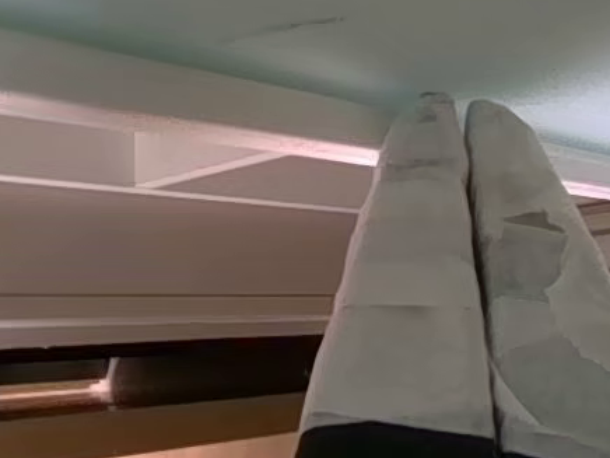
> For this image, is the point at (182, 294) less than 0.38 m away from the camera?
Nope.
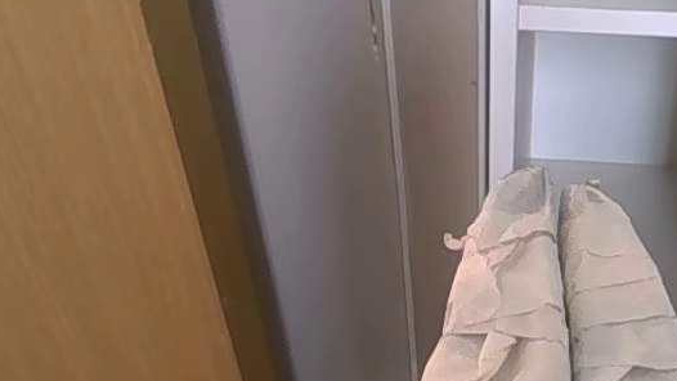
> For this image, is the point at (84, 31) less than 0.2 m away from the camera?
Nope.
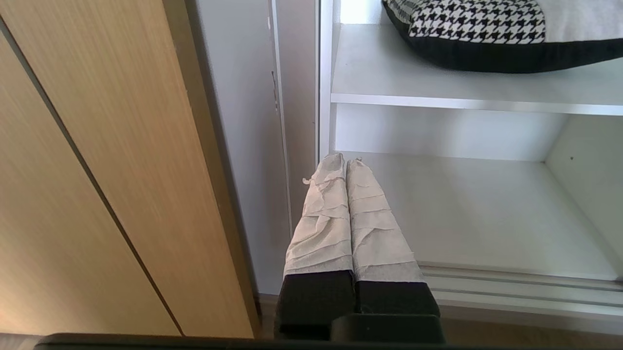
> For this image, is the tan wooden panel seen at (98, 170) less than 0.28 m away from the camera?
Nope.
